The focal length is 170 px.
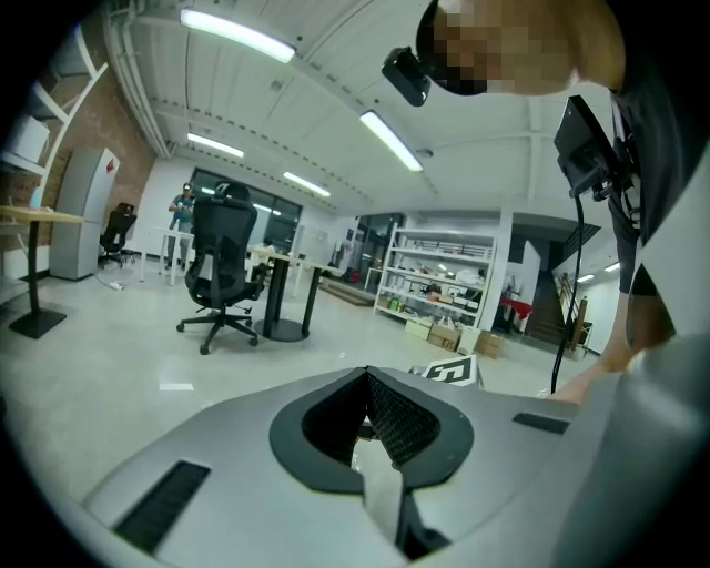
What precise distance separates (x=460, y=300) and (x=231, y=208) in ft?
10.30

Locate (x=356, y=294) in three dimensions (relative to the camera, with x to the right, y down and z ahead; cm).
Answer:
(-11.3, 32.8, 487.7)

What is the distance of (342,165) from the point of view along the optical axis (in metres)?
3.32

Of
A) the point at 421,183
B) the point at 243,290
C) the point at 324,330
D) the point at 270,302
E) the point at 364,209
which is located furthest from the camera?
the point at 364,209

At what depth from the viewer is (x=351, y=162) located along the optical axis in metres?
3.14

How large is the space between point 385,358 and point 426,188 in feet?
11.89

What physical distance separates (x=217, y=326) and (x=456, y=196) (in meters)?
4.60

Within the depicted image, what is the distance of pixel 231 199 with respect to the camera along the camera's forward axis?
33.52 inches

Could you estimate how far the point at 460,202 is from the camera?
10.691 ft

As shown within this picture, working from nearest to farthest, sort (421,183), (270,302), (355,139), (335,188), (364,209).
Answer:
1. (270,302)
2. (355,139)
3. (421,183)
4. (335,188)
5. (364,209)

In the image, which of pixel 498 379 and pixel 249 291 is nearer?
pixel 249 291

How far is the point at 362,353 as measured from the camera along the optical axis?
1.68m

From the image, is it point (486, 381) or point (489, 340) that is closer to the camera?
point (486, 381)

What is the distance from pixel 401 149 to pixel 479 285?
7.775ft

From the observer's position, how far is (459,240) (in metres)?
2.91

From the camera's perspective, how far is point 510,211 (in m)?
2.44

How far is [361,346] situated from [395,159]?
325.9cm

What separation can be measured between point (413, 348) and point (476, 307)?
1316 millimetres

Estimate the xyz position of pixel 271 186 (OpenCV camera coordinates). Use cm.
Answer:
(-294.3, -318.8, 468.9)

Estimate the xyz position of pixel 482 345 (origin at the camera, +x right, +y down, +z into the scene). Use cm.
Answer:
(204.9, 105.3, 236.9)

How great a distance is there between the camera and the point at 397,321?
3.55m

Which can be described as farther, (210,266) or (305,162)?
(305,162)

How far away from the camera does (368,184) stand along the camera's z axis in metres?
3.93
